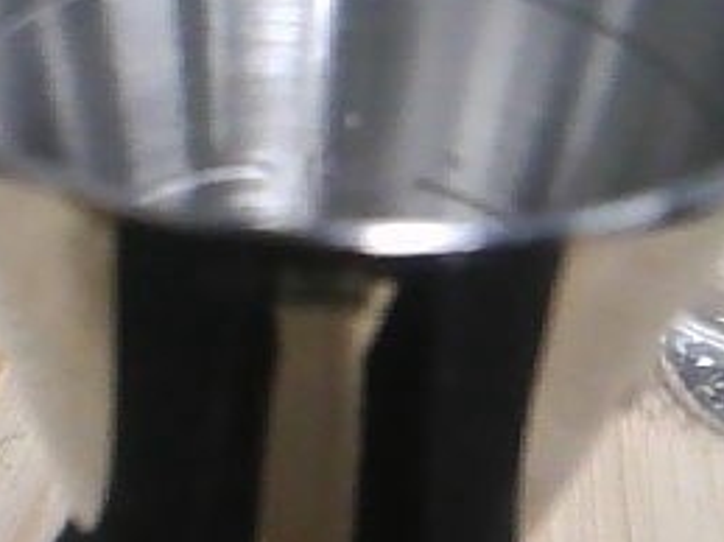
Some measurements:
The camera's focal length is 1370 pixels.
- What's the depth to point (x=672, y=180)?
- Roughly 7.9 centimetres.
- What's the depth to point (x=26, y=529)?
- Roughly 20.3 centimetres.
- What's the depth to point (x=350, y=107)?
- Roughly 8.9 centimetres.
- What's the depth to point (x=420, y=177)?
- Roughly 9.0 centimetres.
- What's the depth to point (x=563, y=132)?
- Roughly 8.8 centimetres.
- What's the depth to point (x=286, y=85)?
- Roughly 8.8 centimetres.
